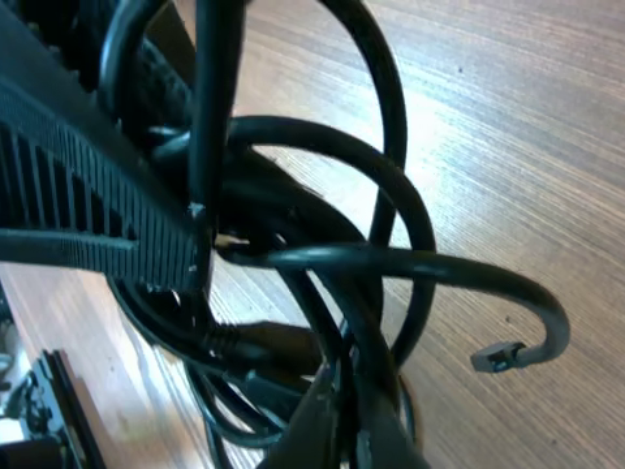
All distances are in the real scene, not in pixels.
The spot at pixel (573, 394) to the spot at pixel (141, 233), how far? Use a full sentence.
=> distance from the spot at pixel (573, 394) to the spot at pixel (141, 233) is roughly 10.7 inches
Distance from camera to the spot at pixel (100, 364) minus distance to the spot at pixel (141, 233): what is it? Use a full sentence.
=> In this image, the spot at pixel (100, 364) is behind the spot at pixel (141, 233) by roughly 17.1 inches.
The spot at pixel (573, 394) or the spot at pixel (154, 146), which one's closer? Use a full sentence.
=> Out of the spot at pixel (154, 146) and the spot at pixel (573, 394), closest to the camera is the spot at pixel (154, 146).
